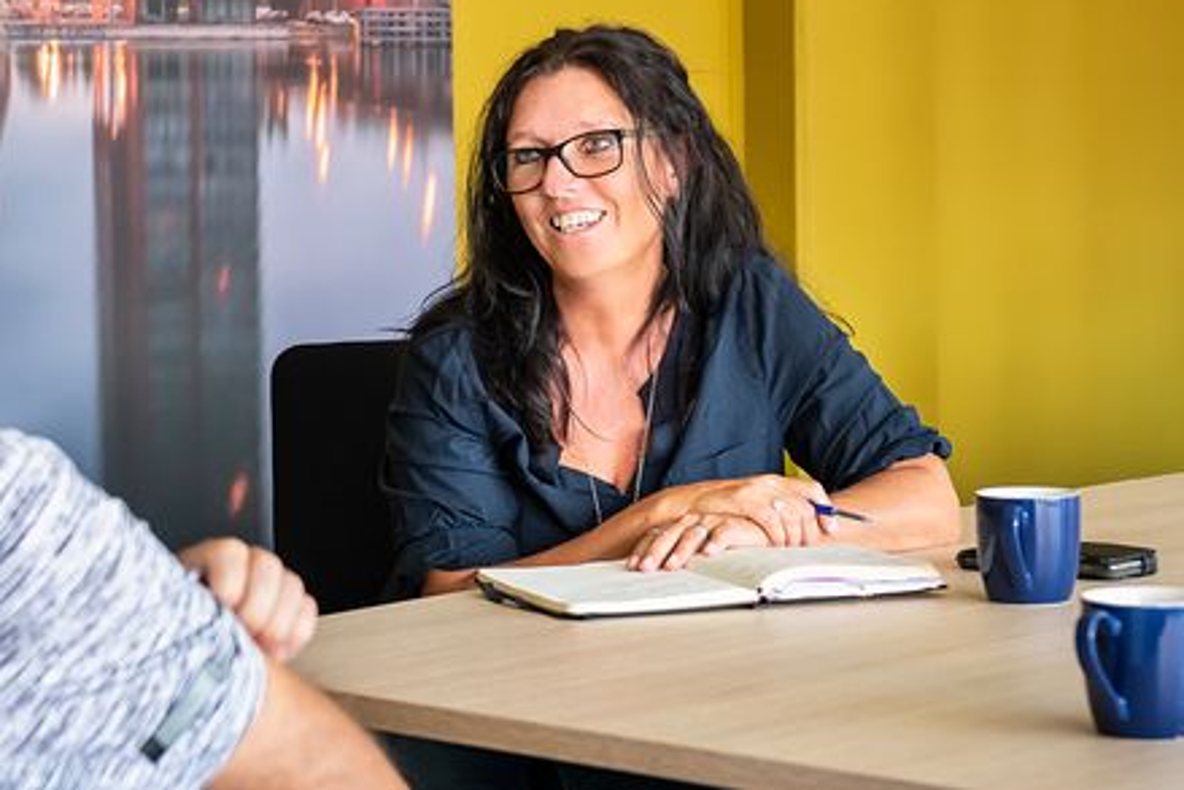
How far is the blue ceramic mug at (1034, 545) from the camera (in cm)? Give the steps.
Edges: (1028, 486), (1028, 604)
Physical size: about 10.6 cm
Apparent size = 604 - 486 = 118 px
Focal length: about 2450 px
Distance from the camera = focal length * physical size / apparent size = 2450 * 10.6 / 118 = 220.1 cm
